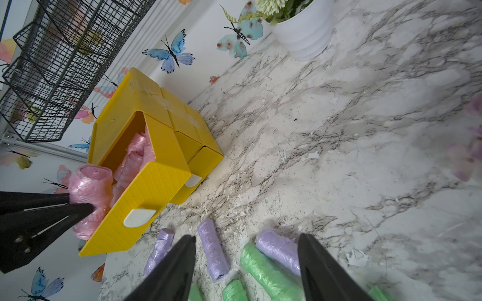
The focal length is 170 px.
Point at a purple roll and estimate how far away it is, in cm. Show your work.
Position in the image: (279, 250)
Edge pixels: (275, 260), (289, 239)
Apparent span = √((289 - 275)² + (260 - 239)²) = 25 px
True span ≈ 3.8 cm
Depth = focal length · true span / apparent span = 170 · 3.8 / 25 = 25.8 cm
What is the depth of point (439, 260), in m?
0.192
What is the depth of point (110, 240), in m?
0.257
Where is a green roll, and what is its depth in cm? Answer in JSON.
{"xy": [268, 273], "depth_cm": 26.2}
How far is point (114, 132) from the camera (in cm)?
31.2
